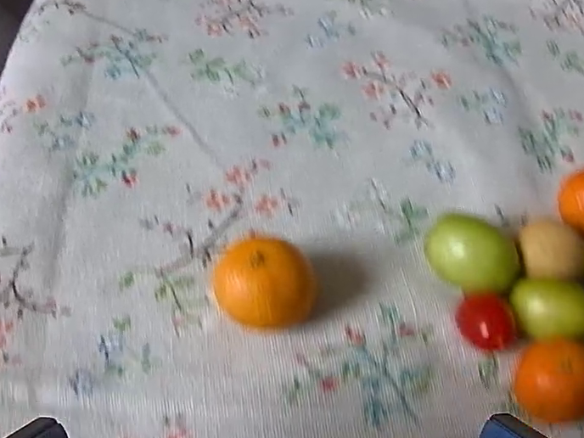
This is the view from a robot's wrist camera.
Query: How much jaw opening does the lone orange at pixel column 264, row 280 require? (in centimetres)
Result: About 3.7 cm
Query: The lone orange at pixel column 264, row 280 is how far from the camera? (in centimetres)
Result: About 20.6 cm
